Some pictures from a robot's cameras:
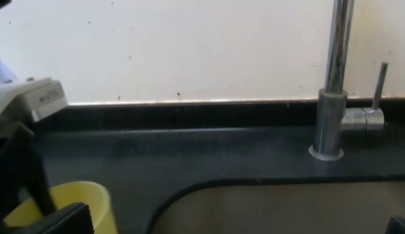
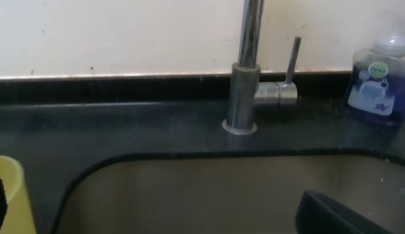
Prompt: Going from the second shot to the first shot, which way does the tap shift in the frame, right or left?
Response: Right

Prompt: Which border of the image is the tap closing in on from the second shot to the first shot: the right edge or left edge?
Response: Right edge

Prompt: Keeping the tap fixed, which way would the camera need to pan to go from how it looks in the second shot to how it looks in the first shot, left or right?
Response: Left

